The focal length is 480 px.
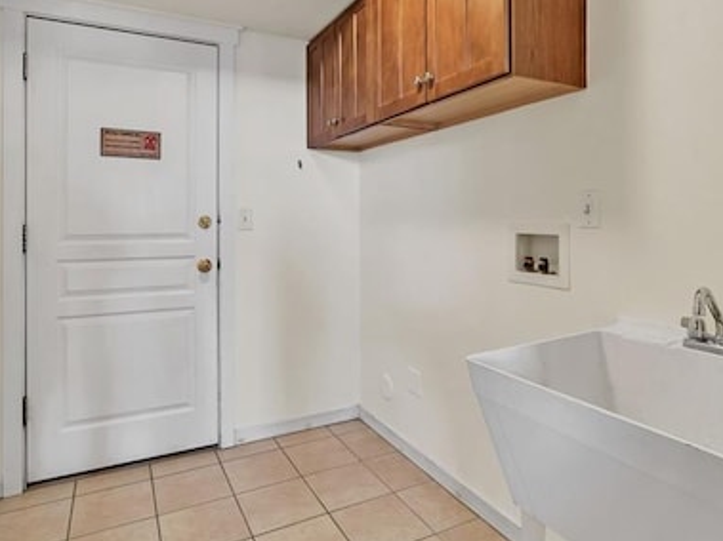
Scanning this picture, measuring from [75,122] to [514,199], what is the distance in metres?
2.01

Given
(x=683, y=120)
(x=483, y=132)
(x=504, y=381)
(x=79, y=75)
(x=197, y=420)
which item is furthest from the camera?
(x=197, y=420)

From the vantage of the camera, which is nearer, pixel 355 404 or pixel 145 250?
pixel 145 250

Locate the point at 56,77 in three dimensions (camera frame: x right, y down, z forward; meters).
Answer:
(-1.42, -0.91, 2.16)

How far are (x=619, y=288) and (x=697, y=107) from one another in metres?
0.53

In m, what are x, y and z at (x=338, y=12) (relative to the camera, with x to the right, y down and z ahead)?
(-0.11, -1.29, 2.27)

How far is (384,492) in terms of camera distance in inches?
87.6

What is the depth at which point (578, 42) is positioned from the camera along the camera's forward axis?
1.42 m

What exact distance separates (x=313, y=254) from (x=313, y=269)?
88mm

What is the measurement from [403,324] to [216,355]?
100 centimetres

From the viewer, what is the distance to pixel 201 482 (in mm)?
2334

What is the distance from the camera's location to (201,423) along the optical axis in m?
2.62

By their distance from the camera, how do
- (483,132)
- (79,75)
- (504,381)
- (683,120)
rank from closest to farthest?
1. (504,381)
2. (683,120)
3. (483,132)
4. (79,75)

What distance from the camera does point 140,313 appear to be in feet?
7.97

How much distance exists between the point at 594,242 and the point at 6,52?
2.51 metres

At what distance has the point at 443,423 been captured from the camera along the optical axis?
2.24 m

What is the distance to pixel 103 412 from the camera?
94.7 inches

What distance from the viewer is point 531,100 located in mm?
1601

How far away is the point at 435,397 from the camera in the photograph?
2.28 metres

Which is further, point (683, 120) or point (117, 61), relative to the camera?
point (117, 61)

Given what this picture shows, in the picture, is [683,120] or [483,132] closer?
[683,120]

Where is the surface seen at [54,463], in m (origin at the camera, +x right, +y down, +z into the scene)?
(-1.41, 0.87, 2.33)

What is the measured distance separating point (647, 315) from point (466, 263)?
76 cm
